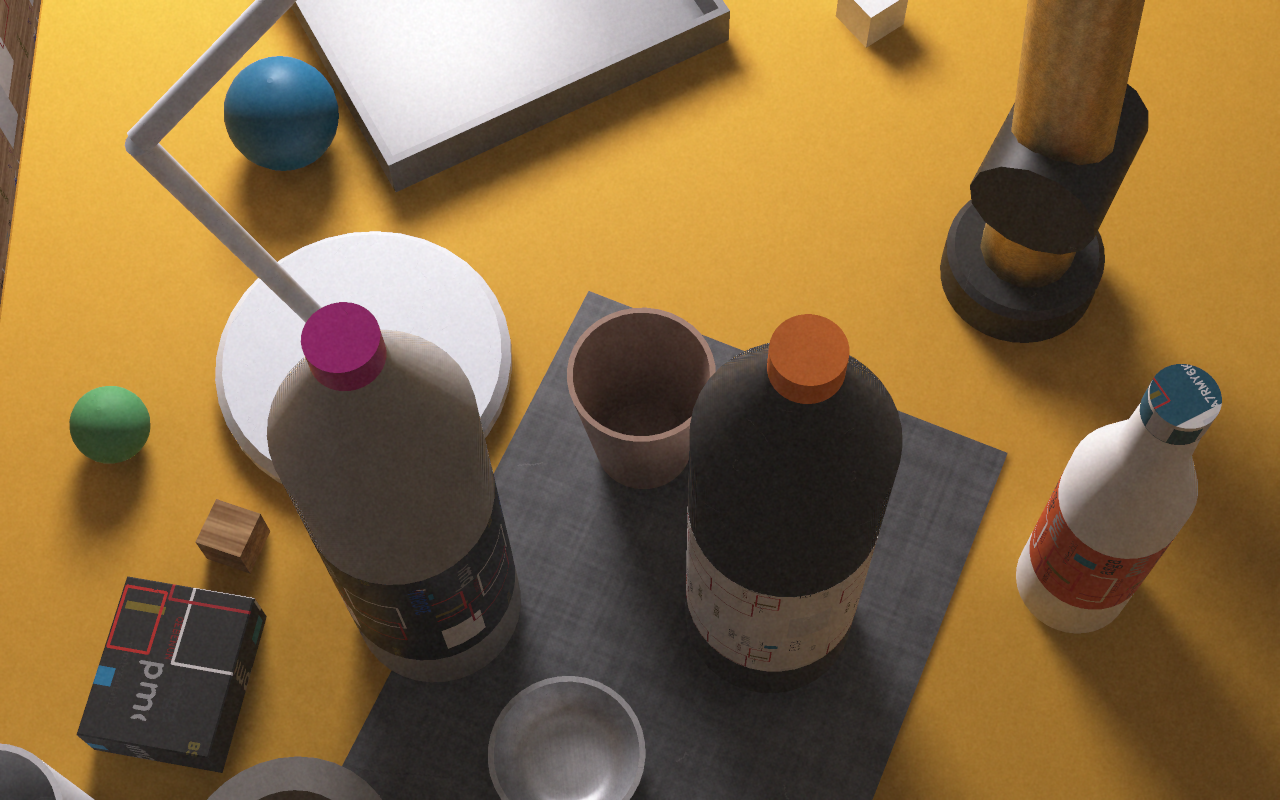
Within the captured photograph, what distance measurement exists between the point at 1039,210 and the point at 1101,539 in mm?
177

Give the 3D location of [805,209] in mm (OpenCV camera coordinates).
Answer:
(98, -113, 1049)

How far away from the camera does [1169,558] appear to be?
95.3cm

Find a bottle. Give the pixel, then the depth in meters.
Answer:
[785,504], 0.704 meters

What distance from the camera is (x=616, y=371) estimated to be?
0.96 m

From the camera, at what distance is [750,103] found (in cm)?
108.2

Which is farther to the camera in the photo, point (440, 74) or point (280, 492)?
point (440, 74)

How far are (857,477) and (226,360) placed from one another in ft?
1.42

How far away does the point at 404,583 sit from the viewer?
2.583 feet

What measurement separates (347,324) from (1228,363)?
1.822 ft

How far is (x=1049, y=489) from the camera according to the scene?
97.1 cm

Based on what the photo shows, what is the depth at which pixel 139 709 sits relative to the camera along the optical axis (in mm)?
894

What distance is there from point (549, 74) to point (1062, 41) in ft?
1.26

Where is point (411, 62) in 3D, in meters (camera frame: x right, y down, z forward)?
(-0.141, -0.209, 1.095)

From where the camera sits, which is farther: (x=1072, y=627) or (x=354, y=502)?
(x=1072, y=627)

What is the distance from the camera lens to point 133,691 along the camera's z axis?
89.8 cm

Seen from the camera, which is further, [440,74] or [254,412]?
[440,74]

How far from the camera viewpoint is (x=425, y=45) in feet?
3.61
